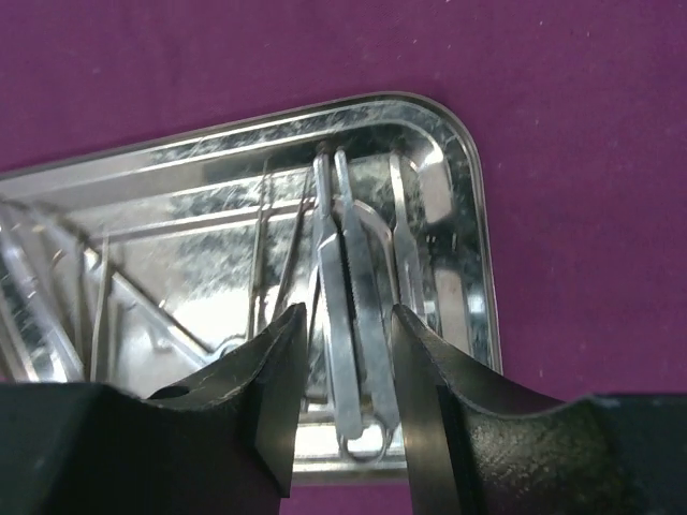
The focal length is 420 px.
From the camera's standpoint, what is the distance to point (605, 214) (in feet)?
0.52

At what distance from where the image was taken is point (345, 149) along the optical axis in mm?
168

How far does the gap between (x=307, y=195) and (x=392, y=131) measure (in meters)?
0.04

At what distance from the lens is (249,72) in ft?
0.55

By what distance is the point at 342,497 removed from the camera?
211 millimetres

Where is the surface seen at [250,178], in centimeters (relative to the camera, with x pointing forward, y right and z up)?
(17.8, -4.3, 3.6)

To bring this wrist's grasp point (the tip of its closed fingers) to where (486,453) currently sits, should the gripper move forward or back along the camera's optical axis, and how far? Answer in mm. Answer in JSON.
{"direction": "back", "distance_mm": 97}

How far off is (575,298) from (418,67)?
0.359 ft

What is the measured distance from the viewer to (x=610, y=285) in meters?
0.16

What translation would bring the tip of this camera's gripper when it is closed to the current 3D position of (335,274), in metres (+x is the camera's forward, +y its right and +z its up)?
(0.032, -0.006, 0.014)

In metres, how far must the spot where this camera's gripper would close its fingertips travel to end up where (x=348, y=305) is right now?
0.04

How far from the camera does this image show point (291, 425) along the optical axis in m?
0.11

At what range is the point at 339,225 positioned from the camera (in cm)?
17.6

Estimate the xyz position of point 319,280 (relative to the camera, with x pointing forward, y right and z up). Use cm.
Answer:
(18.4, -1.4, -0.7)

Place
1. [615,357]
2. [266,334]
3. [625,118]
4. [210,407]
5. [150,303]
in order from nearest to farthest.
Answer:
[210,407], [266,334], [625,118], [615,357], [150,303]

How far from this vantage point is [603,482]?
1.22 inches

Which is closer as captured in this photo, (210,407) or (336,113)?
(210,407)

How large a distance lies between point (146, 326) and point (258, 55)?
13.5 centimetres

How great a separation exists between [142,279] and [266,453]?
14.6 cm

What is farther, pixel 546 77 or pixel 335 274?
pixel 335 274

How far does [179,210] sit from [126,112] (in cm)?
4.7

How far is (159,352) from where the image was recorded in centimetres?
20.6

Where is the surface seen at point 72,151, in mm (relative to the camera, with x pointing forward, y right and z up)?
(189, -127, 51)

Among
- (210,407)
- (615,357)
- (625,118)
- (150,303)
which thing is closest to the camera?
(210,407)

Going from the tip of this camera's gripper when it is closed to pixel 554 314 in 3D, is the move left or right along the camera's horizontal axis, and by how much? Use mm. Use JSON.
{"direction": "right", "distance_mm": 84}

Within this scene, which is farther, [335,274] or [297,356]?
[335,274]

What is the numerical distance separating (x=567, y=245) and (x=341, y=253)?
8.9 centimetres
